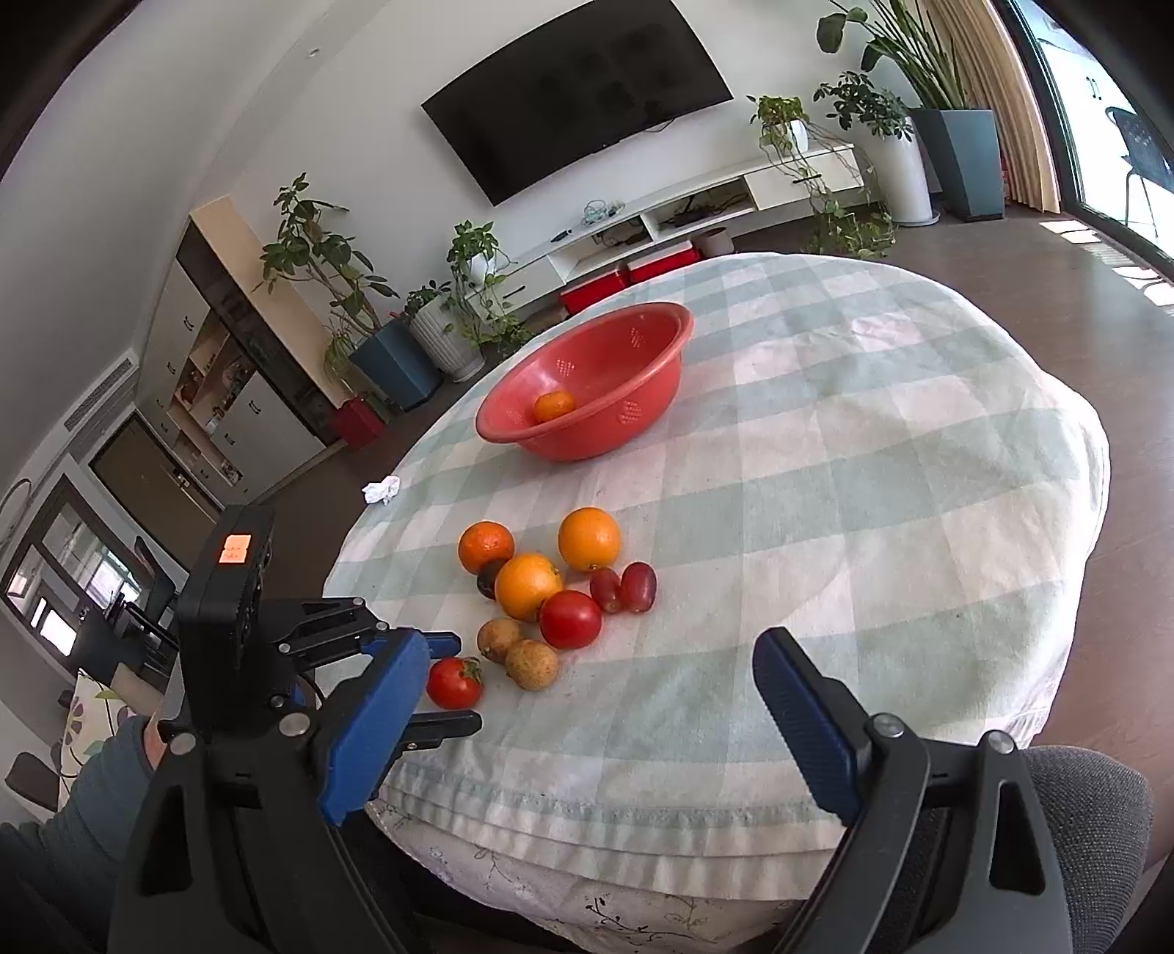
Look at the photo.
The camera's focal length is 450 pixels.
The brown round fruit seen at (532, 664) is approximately 0.027 m in width.
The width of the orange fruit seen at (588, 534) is 0.036 m.
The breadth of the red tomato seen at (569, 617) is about 0.033 m.
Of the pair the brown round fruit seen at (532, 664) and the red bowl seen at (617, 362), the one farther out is the red bowl.
